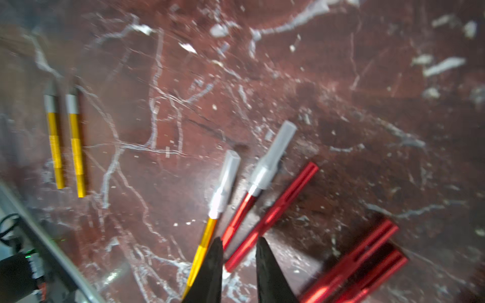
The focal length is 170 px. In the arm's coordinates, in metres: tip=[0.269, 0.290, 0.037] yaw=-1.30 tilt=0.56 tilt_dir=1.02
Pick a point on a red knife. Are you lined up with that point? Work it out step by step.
Red knife: pixel (273, 215)
Where the gripper would land: (254, 224)
Error right in the picture ≈ 0.015 m
Error up in the picture ≈ 0.012 m
Picture right, in the arm's axes = (cos(yaw), sin(yaw)) = (cos(-1.30), sin(-1.30)) = (0.267, -0.964)
Picture up, in the arm's axes = (-sin(yaw), cos(yaw)) = (0.964, 0.267)
Move = error right × picture right + error up × picture up = 0.015 × (0.267, -0.964) + 0.012 × (0.964, 0.267) = (0.016, -0.011) m
New position = tip + move = (0.269, 0.290) + (0.016, -0.011) = (0.285, 0.279) m
Length of the move = √(0.016² + (-0.011)²) = 0.019 m
Lined up (within 0.02 m)? 0.019 < 0.02, so yes
